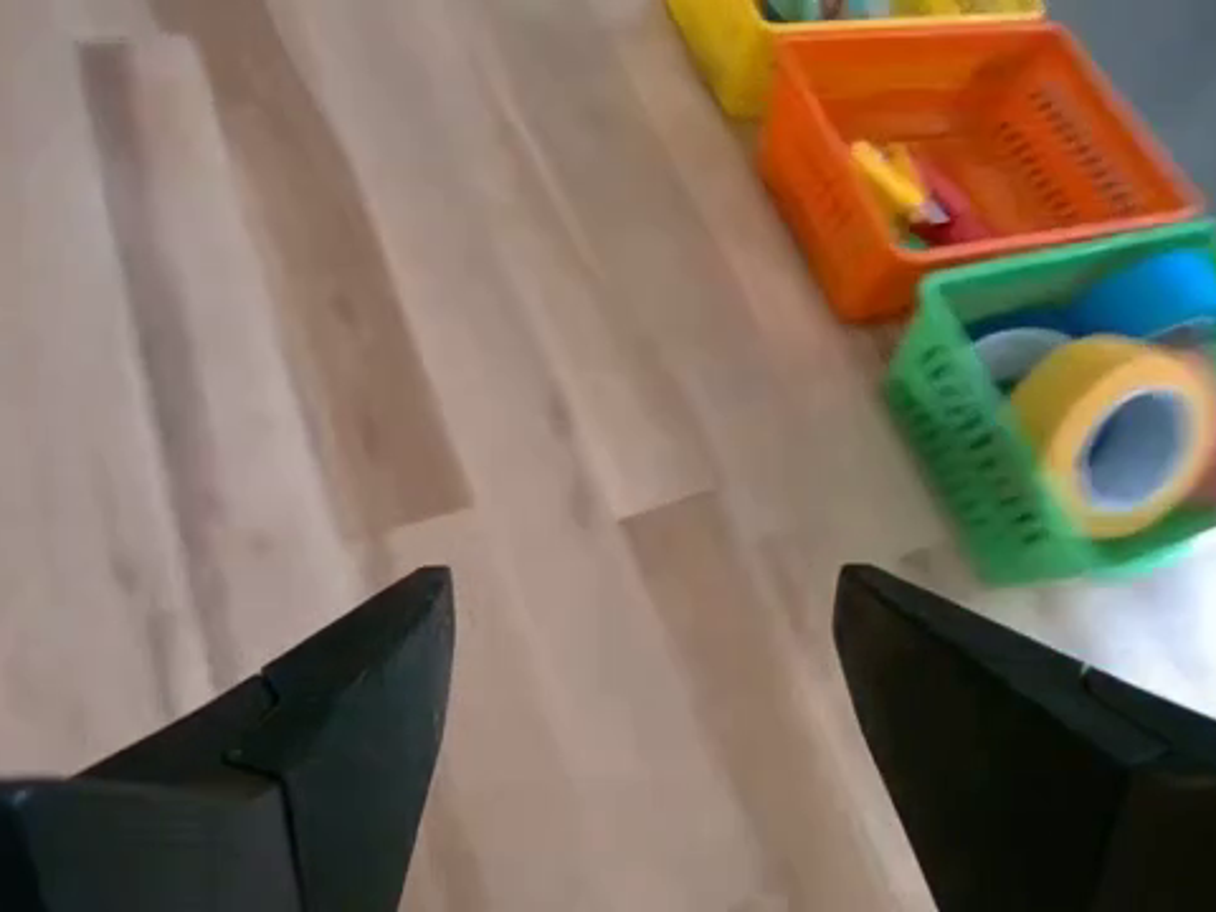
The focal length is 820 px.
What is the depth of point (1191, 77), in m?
2.087
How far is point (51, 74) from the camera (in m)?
0.308
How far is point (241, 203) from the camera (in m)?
0.301
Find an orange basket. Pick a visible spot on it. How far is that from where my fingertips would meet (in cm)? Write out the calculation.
Where the fingertips would meet: pixel (663, 595), depth ≈ 10.9 cm
Orange basket: pixel (996, 100), depth ≈ 38.5 cm
Ahead = object depth - fingertip depth = 38.5 - 10.9 = 27.6 cm
Right of the fingertips ≈ 18.5 cm
Down from the fingertips ≈ -18.7 cm
Straight-line distance = √(ahead² + right² + down²) = √(27.6² + 18.5² + (-18.7)²) = 38.1 cm
